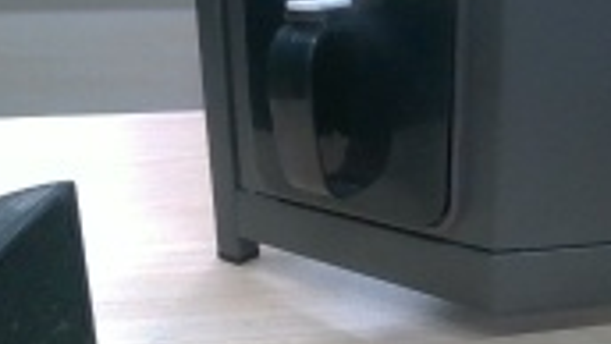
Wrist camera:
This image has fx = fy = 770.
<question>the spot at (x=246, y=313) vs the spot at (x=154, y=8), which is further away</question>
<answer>the spot at (x=154, y=8)</answer>
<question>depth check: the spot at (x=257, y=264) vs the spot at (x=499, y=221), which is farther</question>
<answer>the spot at (x=257, y=264)</answer>
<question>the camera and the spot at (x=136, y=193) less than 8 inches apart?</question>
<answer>no</answer>
